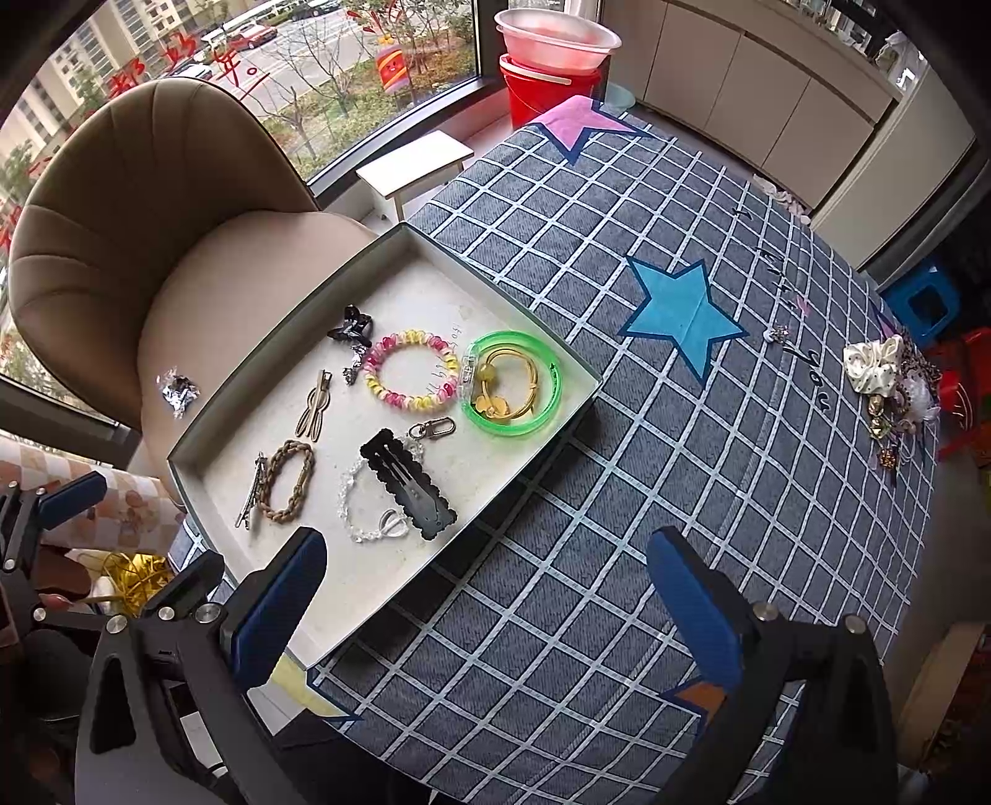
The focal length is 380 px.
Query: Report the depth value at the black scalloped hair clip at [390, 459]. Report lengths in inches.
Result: 10.2 inches
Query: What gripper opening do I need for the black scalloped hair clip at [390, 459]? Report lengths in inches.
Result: 1.1 inches
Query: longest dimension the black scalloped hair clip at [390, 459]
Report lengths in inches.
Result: 3.1 inches
